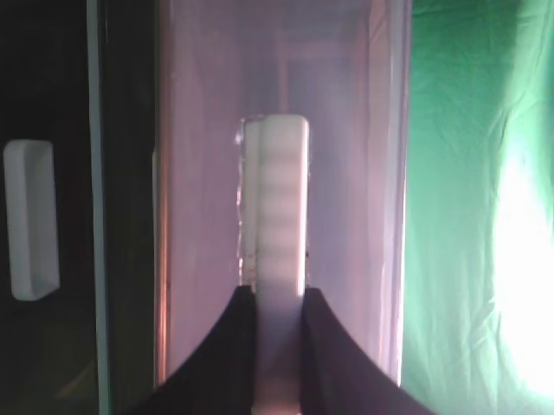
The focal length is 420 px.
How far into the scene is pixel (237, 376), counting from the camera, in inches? 2.9 in
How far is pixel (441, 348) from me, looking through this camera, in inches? 19.4 in
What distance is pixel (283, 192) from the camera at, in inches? 4.0 in
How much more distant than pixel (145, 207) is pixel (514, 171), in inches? 7.6 in
